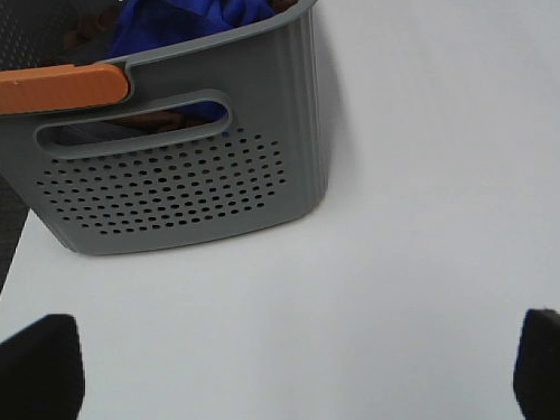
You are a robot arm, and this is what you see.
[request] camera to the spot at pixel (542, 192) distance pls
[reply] 0.447 meters
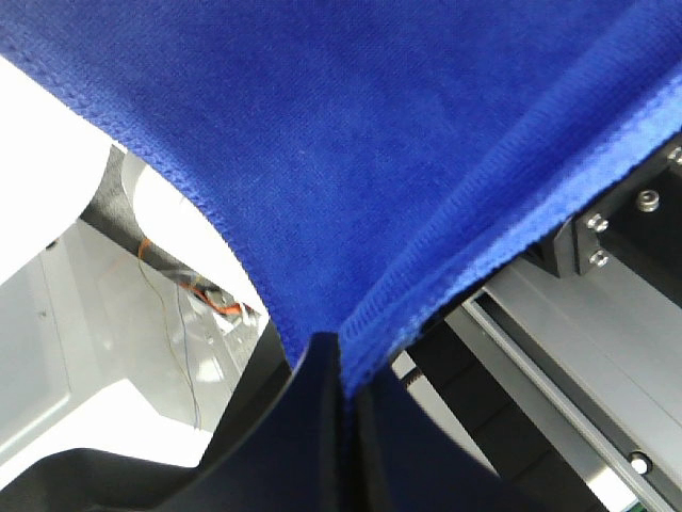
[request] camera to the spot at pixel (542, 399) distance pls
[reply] 0.395 meters
